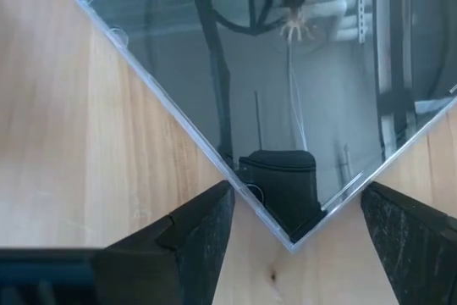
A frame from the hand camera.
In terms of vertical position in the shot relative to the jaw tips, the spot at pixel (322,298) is further down.
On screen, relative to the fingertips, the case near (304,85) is higher.
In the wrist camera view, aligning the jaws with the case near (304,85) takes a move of 0.4 centimetres to the right and 4.2 centimetres up.
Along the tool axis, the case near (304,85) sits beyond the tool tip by 2.1 centimetres.
